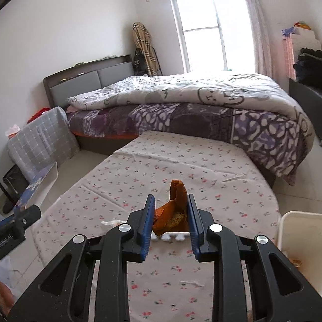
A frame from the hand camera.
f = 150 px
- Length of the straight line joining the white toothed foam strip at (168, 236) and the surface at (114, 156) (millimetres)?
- Just about 403mm.
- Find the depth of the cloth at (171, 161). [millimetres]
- Maybe 481mm.
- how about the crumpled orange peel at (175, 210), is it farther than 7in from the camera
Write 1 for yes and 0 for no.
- 0
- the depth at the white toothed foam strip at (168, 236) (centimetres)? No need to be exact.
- 29cm, roughly.
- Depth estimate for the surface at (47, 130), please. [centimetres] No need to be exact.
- Close to 110cm.
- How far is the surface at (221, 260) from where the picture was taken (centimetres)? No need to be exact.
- Estimated at 5cm.
